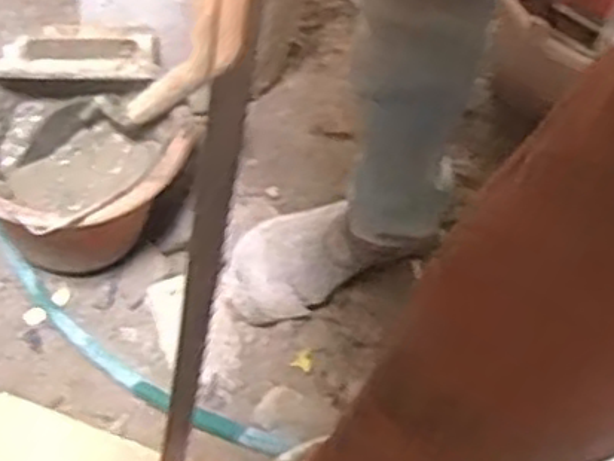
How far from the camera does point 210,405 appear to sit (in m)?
0.924

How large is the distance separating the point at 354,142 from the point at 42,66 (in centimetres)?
40.6

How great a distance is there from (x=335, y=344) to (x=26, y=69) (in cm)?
44.0

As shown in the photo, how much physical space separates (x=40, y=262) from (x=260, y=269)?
245 millimetres

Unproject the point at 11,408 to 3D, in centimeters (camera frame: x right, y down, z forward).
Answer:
(-17.2, 10.5, 49.8)

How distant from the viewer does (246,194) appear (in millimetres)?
1032

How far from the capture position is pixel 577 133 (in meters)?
0.235

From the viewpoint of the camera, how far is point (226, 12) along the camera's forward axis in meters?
0.292

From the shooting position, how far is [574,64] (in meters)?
1.019

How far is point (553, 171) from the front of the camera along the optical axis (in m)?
0.241

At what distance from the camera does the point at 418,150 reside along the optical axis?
2.821ft

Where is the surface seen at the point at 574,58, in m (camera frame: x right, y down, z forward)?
(0.277, -0.185, 1.015)

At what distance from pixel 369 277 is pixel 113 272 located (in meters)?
0.281

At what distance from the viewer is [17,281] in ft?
3.088

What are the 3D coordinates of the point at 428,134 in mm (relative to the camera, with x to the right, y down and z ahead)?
(109, -90, 859)

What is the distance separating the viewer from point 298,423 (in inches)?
35.03
